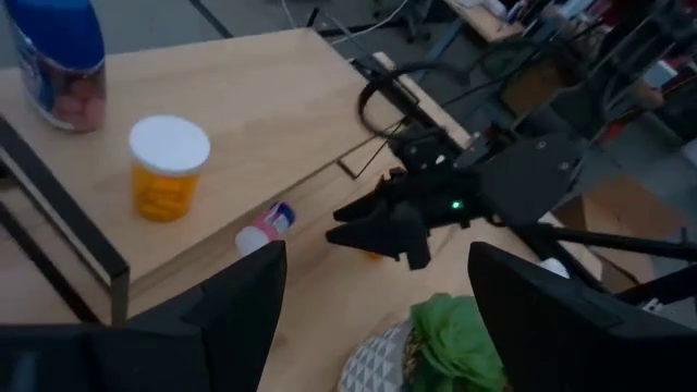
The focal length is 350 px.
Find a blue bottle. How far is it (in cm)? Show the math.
Location: (60, 60)
Edge pixels: (22, 72), (105, 50)
Apparent size = sqrt((105 - 22)^2 + (72 - 50)^2) = 86 px
True size ≈ 5.4 cm
Depth = focal length * true size / apparent size = 350 * 5.4 / 86 = 22.0 cm
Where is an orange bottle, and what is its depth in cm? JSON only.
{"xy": [164, 164], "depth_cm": 20.9}
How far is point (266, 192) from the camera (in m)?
0.32
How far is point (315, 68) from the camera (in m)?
0.47
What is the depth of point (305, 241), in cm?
48.7
